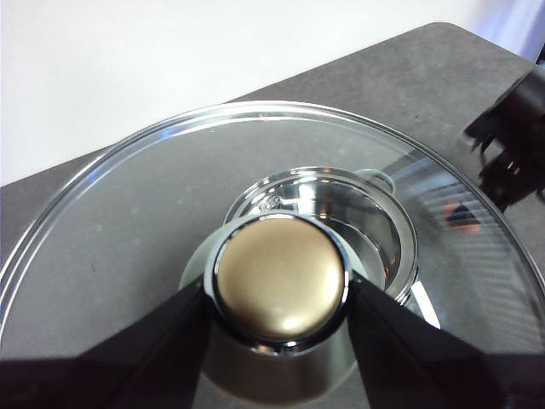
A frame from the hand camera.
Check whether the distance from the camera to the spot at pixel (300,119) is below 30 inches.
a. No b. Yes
b

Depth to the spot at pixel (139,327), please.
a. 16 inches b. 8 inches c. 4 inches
c

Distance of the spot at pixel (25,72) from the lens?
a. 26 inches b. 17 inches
a

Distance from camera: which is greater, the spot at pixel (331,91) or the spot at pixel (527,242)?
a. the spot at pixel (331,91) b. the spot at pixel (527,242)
a

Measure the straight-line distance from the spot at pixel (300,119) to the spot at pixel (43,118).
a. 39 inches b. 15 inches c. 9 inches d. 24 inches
d

